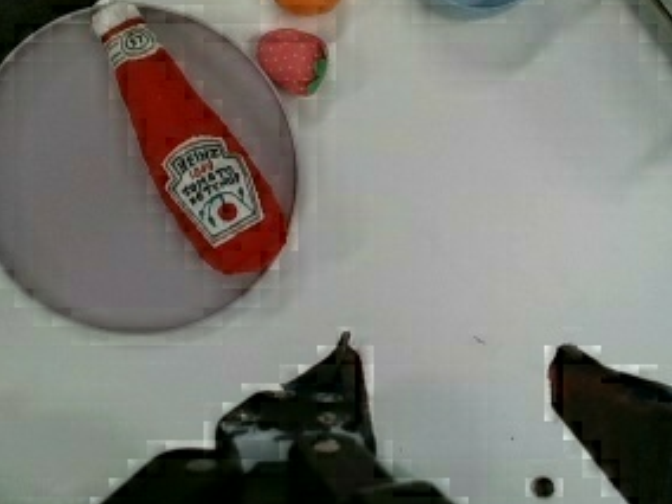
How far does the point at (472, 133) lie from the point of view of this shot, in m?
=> 0.597 metres
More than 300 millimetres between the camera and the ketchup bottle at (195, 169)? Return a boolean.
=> true
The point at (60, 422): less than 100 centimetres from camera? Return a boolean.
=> true
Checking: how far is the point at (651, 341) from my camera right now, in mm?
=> 605 millimetres
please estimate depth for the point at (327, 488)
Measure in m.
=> 0.094 metres
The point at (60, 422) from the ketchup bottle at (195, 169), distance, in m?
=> 0.236 metres
